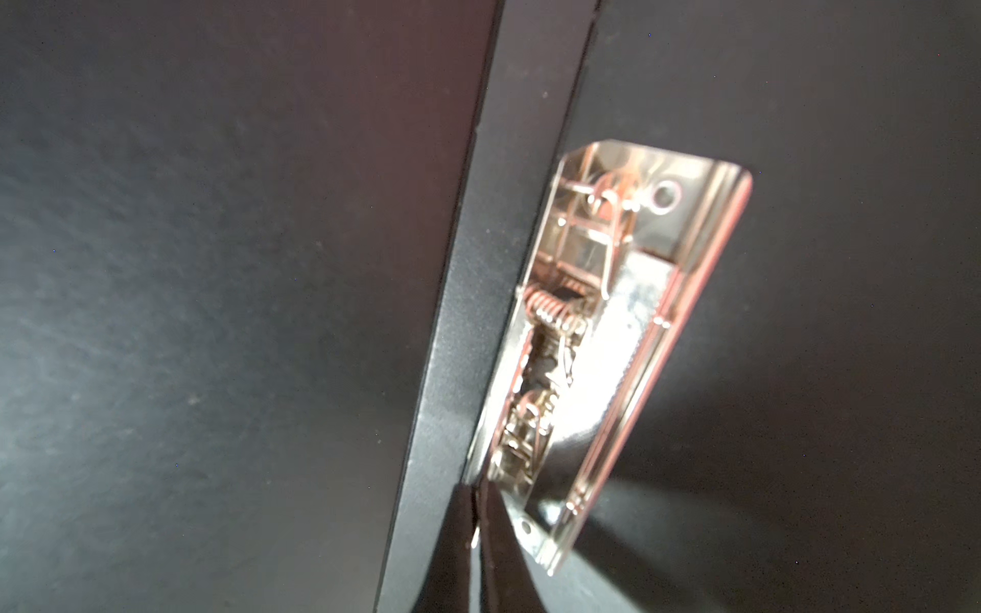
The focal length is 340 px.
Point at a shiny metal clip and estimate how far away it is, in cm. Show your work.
Pixel: (641, 209)
Opposite edges: (515, 305), (656, 376)
Size in the image = sqrt((656 - 515)^2 + (376 - 305)^2) = 158 px
Physical size: about 3.2 cm
Depth = focal length * physical size / size in the image = 340 * 3.2 / 158 = 6.9 cm
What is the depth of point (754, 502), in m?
0.06
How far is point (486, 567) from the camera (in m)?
0.07
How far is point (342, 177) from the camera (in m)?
0.07
